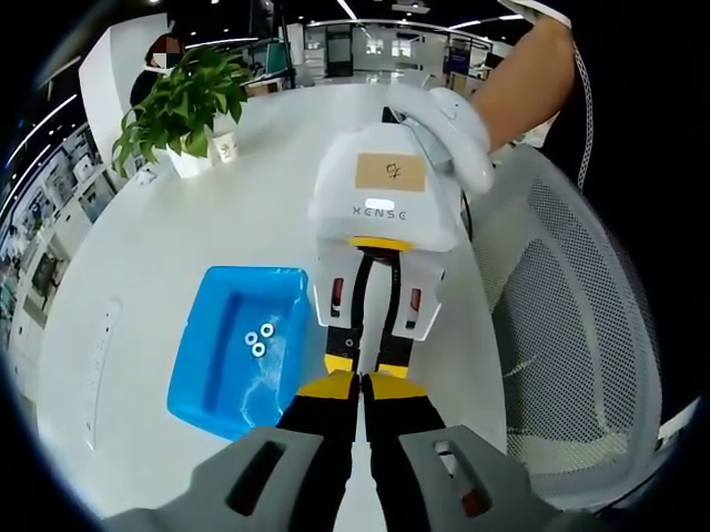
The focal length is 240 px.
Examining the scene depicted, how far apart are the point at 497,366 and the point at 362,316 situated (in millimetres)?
171

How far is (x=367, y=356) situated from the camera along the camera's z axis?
0.222m

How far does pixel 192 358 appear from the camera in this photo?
0.585ft

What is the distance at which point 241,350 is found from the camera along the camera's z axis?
0.219 metres

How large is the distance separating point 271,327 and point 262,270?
0.063 metres

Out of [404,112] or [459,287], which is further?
[459,287]

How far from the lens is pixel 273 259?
298mm

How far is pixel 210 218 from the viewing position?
35.9 centimetres

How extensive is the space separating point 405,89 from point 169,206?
57.0 centimetres

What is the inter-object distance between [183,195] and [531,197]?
0.678 meters

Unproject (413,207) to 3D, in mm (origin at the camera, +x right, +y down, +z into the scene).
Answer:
(19, -21, 79)

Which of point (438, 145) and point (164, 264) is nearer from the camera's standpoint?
point (438, 145)

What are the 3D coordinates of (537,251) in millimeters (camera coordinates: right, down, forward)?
(230, -20, 240)

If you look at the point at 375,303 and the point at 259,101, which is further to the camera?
the point at 259,101

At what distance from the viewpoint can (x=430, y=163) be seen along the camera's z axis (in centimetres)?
8.4

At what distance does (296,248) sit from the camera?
0.309 metres

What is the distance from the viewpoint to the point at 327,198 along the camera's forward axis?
85 millimetres

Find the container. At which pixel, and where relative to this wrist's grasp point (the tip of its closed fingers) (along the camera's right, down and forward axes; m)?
[239, 356], offset (-0.133, 0.038, 0.099)

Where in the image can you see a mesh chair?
(566, 333)
